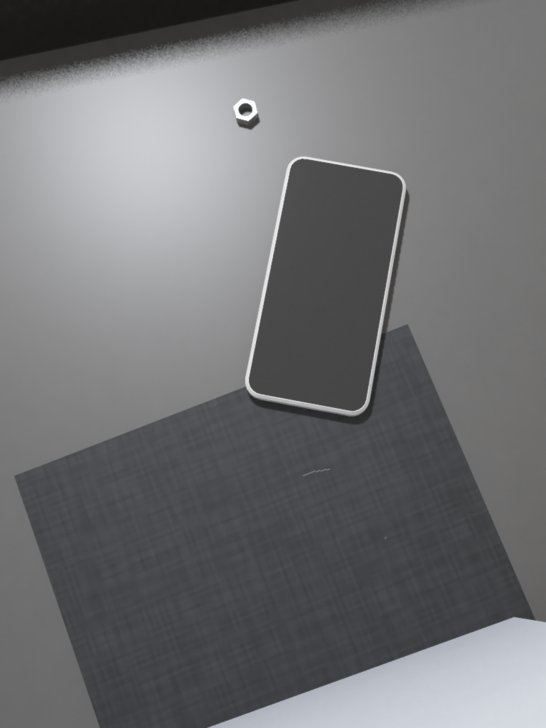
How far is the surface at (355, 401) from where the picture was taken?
~57.9 cm
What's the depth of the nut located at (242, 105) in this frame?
~62.2 cm
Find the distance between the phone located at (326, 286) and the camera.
~59.3 cm
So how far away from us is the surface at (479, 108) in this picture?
~62.5 cm
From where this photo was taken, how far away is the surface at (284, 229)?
~60.0 cm
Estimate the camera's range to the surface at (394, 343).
~59.5 cm
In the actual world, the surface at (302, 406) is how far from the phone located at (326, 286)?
~7.1 cm
